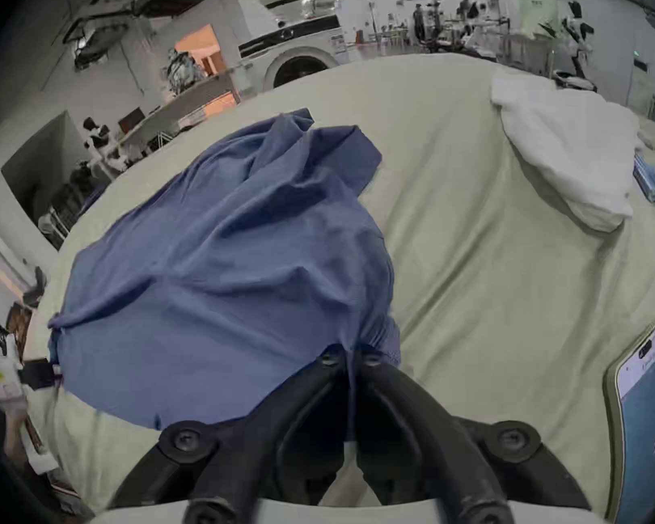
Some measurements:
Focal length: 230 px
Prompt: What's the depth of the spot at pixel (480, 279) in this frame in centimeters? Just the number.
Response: 9.9

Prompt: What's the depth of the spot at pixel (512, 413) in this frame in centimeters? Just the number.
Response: 6.3

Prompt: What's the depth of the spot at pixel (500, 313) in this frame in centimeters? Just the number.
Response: 8.7

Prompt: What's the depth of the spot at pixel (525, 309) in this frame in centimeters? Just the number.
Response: 8.3

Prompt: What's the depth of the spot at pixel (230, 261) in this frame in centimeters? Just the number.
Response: 21.7

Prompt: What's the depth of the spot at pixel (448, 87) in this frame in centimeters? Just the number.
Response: 25.7

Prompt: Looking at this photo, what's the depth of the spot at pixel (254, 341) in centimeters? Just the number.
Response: 18.1

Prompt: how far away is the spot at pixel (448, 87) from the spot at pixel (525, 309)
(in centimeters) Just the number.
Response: 35.9

